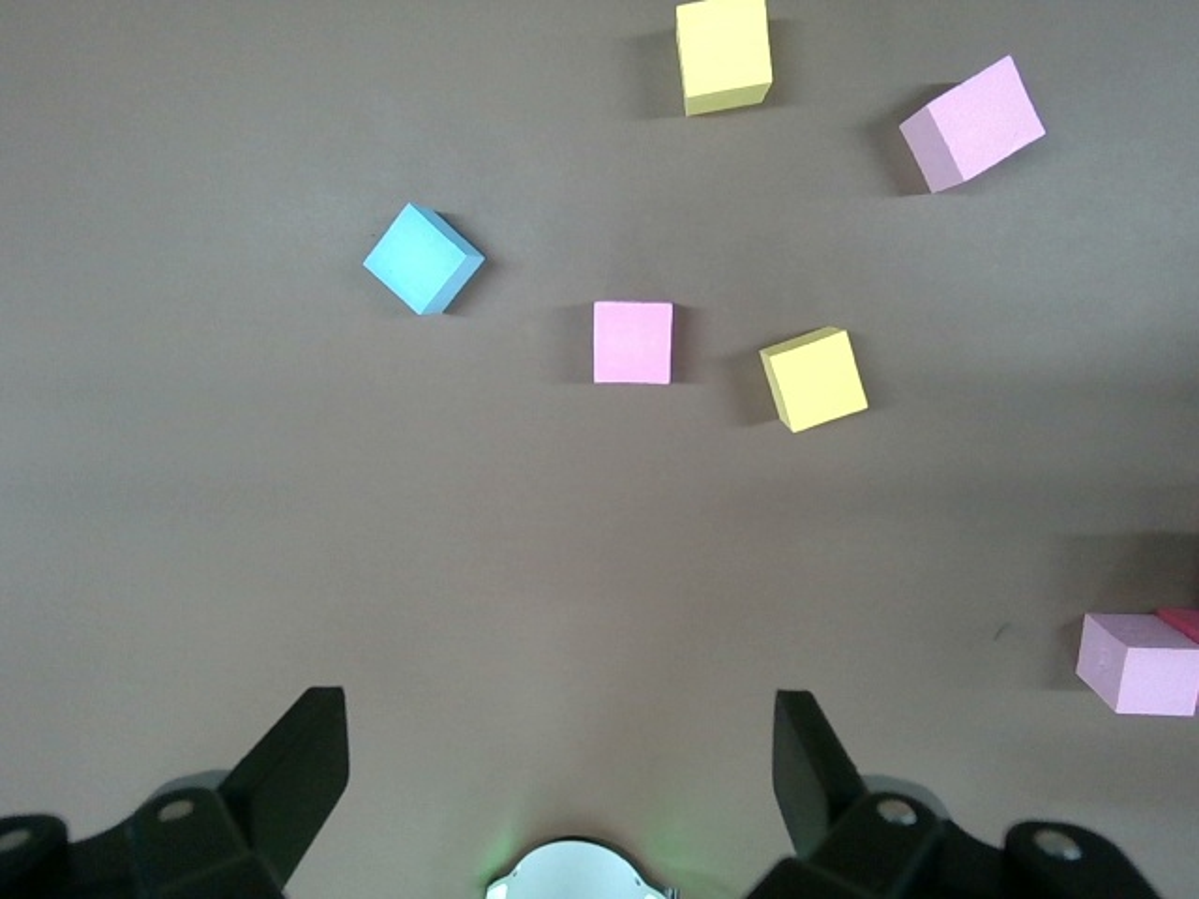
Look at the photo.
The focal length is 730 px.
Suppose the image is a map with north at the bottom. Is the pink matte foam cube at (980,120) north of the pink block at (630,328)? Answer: no
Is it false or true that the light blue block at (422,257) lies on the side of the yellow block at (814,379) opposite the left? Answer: false
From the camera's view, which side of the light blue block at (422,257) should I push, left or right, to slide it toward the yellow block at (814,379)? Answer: left
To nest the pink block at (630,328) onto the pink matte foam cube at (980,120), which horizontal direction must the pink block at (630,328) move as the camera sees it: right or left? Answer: right
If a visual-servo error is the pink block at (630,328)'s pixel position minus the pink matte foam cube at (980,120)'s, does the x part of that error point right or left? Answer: left
